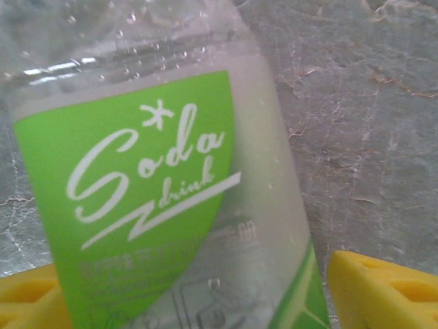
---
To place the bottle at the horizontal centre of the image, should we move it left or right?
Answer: right
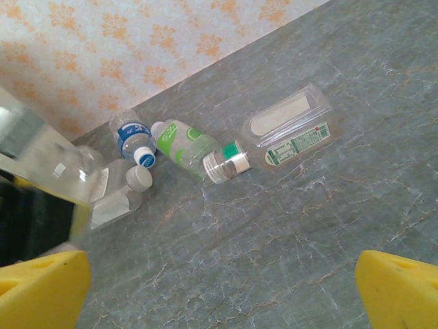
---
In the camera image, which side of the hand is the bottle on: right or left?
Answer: left
